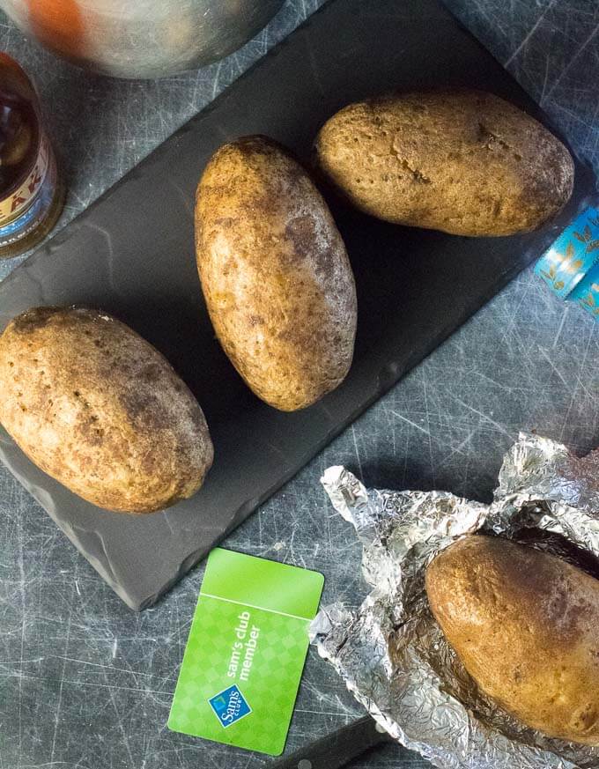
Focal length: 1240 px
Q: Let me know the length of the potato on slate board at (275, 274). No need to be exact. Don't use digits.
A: Eleven centimetres.
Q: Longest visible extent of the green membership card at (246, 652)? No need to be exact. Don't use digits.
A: Nine centimetres.
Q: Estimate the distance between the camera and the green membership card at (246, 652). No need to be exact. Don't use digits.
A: Fifty-eight centimetres.
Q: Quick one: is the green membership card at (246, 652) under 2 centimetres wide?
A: No.
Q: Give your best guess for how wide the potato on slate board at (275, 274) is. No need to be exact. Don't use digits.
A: Six centimetres.
